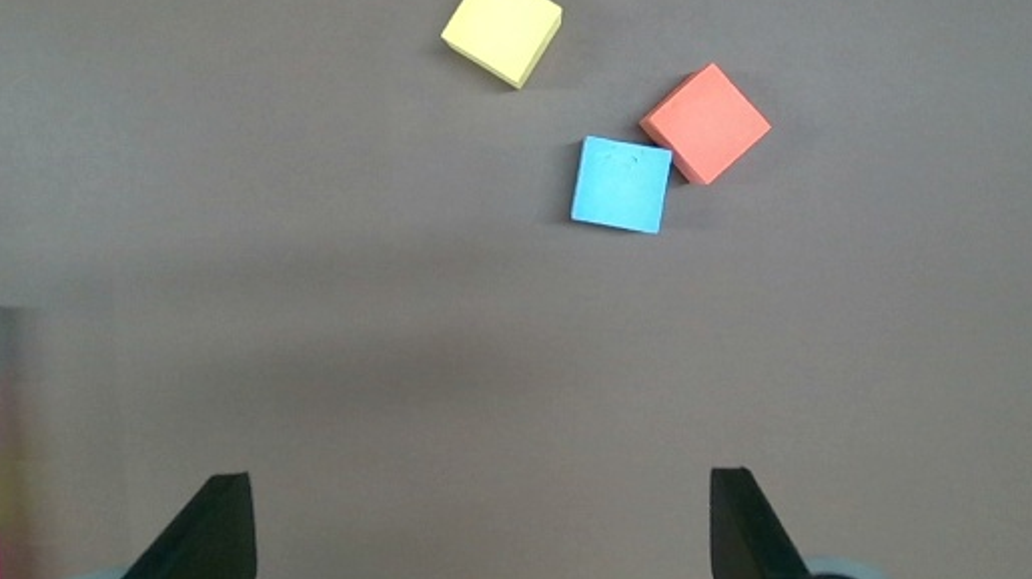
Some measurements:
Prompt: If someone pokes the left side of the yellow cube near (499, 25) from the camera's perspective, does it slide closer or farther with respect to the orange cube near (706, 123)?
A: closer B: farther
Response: A

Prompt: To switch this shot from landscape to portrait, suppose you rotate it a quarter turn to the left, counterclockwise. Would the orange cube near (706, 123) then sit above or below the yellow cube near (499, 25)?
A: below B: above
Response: B

